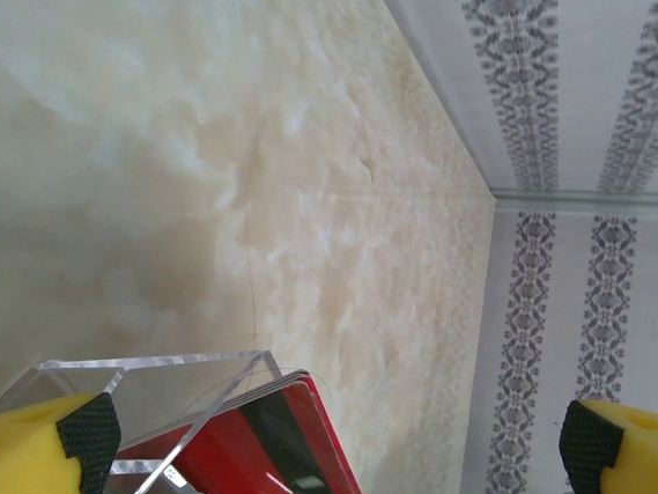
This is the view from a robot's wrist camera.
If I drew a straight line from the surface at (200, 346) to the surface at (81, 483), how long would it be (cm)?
10.2 centimetres
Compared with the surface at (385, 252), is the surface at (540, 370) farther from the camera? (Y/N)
Y
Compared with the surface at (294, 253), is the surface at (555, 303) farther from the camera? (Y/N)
Y
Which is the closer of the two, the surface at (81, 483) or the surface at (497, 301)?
the surface at (81, 483)
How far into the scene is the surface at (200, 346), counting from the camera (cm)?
18.5 centimetres
